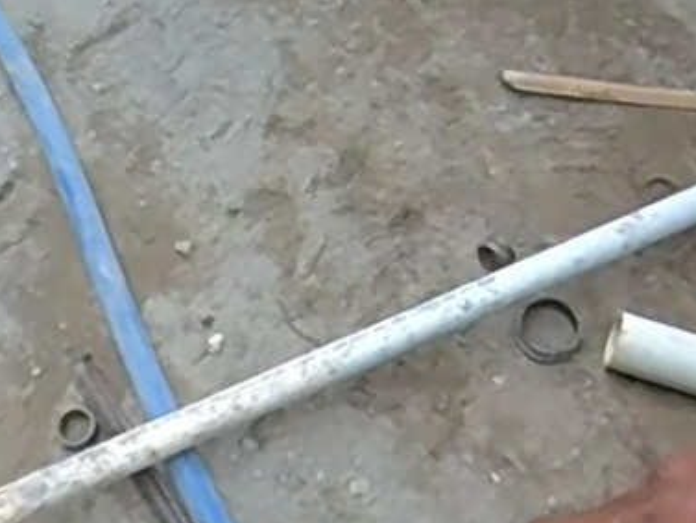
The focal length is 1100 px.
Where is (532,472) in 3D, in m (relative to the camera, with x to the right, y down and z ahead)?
(0.099, 0.112, 0.605)

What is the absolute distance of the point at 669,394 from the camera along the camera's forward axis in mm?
617

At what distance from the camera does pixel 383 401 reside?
0.619 metres

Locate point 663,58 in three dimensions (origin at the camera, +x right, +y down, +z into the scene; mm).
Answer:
(203, -131, 705)

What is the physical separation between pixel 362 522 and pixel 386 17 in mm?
319

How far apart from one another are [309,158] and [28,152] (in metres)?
0.170

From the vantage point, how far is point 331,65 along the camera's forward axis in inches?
27.56

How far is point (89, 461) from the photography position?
56.0 cm

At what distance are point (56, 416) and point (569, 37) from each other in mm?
392

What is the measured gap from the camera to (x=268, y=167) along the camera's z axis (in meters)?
0.668

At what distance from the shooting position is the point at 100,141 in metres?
0.670

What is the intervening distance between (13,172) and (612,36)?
0.388 m

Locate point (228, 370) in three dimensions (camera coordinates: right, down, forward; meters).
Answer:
(-0.067, 0.060, 0.621)

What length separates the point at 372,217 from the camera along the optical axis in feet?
2.161

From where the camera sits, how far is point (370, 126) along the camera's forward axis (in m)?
0.680

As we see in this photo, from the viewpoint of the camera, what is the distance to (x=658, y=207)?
622 millimetres

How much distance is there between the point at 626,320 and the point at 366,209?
6.41 inches
